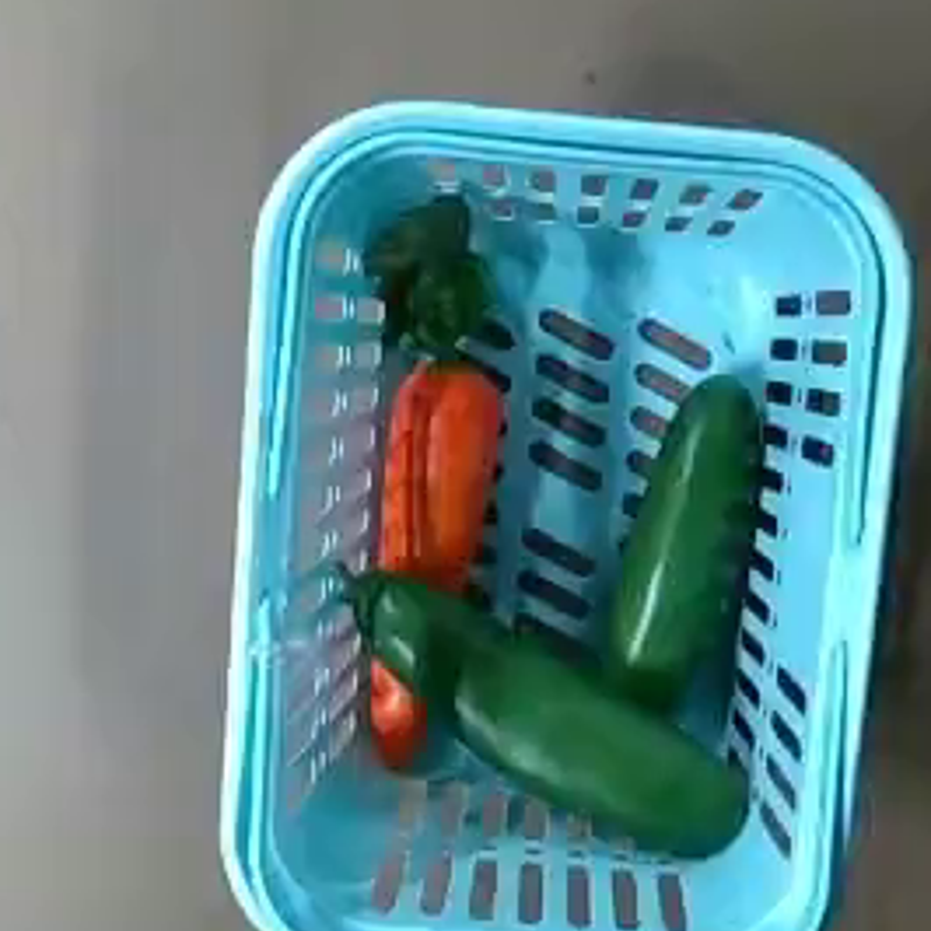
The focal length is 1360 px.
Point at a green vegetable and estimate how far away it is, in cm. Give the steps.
Pixel: (589, 754)
Endpoints: (502, 771), (570, 665)
Span in the image = √((570 − 502)² + (771 − 665)²) = 126 px
Real span ≈ 4.7 cm
Depth = focal length × real span / span in the image = 1360 × 4.7 / 126 = 50.7 cm
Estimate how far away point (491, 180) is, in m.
0.455
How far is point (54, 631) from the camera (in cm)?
57.0
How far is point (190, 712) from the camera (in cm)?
57.6
